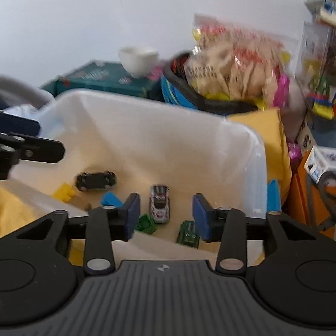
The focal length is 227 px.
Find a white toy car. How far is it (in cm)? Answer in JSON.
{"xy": [159, 204], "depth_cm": 31.3}
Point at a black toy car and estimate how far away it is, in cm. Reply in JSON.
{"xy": [96, 180], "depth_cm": 33.4}
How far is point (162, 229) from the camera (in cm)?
29.4
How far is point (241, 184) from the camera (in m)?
0.25
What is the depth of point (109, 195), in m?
0.31
